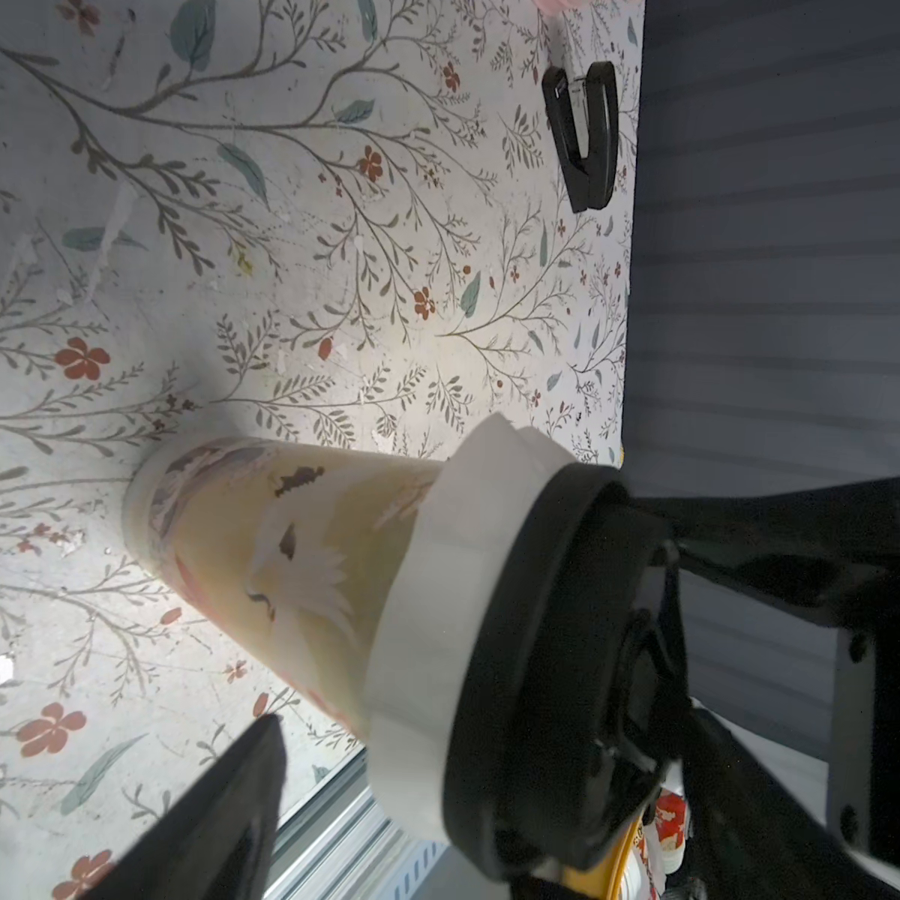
1. How far away along the pointing direction is the orange-red paper cup at pixel [259, 561] from the gripper fingertips in centimetres?
approximately 3.8cm
2. Say how far the tool tip is from the black round plastic lid at pixel [538, 662]. Report lengths in centimetres.
approximately 2.8cm
3. Does the orange-red paper cup at pixel [259, 561] lie left or right of the jaws?
left
